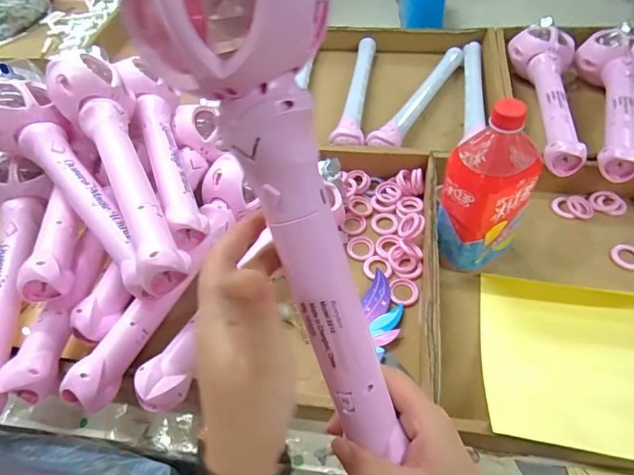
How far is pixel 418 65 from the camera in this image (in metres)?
0.834

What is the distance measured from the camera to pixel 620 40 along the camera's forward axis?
2.333 ft

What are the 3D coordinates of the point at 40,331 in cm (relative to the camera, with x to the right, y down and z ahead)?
(-28.3, 9.6, 45.1)

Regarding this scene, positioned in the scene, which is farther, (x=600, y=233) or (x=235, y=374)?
(x=600, y=233)

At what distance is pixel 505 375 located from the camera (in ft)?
1.501

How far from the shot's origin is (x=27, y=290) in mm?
444

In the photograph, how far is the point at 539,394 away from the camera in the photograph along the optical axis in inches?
17.10

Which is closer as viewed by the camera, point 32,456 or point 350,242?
point 32,456

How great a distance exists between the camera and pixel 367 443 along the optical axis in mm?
280

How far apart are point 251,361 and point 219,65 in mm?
136

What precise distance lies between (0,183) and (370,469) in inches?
21.74

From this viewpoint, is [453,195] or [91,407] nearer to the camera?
[91,407]

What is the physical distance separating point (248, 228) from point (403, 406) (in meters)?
0.157

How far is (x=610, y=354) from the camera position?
0.468 meters

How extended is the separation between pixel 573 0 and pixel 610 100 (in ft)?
1.447

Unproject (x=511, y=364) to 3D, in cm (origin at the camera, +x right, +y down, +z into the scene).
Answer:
(20.3, 13.2, 46.1)

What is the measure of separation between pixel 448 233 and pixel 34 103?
516 mm

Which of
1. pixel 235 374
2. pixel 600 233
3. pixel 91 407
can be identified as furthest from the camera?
pixel 600 233

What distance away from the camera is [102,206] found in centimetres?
47.8

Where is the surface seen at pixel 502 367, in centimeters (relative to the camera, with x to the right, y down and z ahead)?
(19.6, 13.7, 46.4)

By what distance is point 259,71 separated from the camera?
0.197 meters

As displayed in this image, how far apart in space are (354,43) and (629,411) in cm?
73.4

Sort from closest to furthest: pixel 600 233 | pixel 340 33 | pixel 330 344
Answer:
1. pixel 330 344
2. pixel 600 233
3. pixel 340 33
